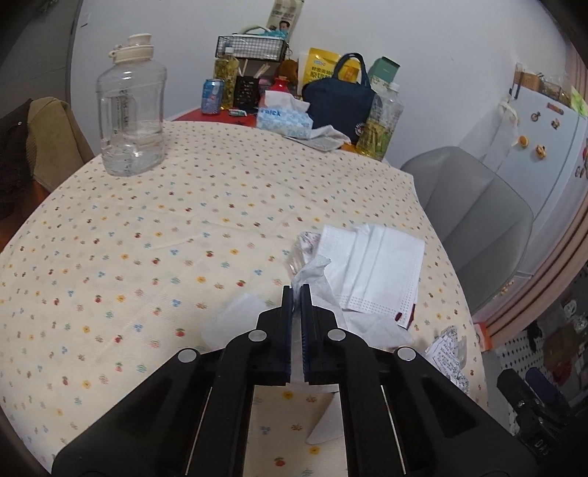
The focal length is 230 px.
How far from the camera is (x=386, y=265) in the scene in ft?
0.606

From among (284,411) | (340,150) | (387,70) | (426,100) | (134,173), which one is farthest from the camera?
(426,100)

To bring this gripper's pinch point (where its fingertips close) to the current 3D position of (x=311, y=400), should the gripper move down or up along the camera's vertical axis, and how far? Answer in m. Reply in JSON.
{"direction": "down", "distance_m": 0.089}

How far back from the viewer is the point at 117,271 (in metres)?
0.168

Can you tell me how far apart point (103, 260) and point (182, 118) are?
53.7 cm

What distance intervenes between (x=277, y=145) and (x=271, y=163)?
102 mm

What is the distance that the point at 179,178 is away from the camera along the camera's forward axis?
302mm

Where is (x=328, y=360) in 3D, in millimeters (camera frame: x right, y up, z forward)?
(12, -43, 68)

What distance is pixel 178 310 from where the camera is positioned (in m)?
0.164

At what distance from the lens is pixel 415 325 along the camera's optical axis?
0.206m

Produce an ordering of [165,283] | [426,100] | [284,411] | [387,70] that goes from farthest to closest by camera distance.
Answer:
[426,100] > [387,70] > [165,283] > [284,411]

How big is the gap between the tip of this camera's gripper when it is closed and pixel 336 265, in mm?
75

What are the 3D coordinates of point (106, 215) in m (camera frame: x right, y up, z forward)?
(-0.236, 0.025, 0.212)

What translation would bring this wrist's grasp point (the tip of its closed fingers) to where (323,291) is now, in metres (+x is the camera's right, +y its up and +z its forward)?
(0.019, -0.002, 0.010)

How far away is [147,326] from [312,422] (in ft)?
0.484

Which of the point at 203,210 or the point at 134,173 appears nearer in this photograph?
the point at 203,210

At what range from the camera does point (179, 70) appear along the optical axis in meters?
0.739

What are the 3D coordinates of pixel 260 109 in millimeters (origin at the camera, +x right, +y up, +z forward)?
(-88, 325, 519)

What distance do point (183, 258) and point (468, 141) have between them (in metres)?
1.295

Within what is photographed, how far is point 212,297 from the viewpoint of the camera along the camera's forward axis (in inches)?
7.21

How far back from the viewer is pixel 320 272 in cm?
14.6

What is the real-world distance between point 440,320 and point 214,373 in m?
0.260

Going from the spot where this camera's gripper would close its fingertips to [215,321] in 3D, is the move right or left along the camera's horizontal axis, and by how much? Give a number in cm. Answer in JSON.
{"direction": "left", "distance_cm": 6.3}

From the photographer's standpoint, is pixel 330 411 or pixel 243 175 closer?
pixel 330 411

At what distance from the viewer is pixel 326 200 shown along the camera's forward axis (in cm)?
34.4

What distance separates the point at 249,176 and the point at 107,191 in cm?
22.9
